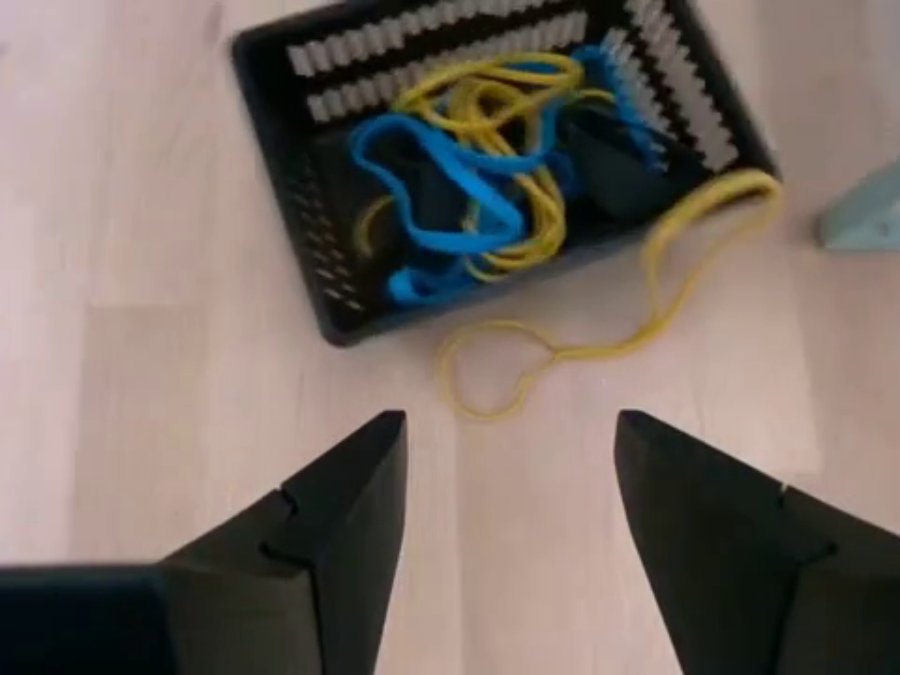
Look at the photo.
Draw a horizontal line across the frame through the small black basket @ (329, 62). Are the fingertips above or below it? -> below
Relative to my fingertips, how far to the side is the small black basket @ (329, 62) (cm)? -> left by 5.9
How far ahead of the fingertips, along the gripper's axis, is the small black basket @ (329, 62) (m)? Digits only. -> 0.145
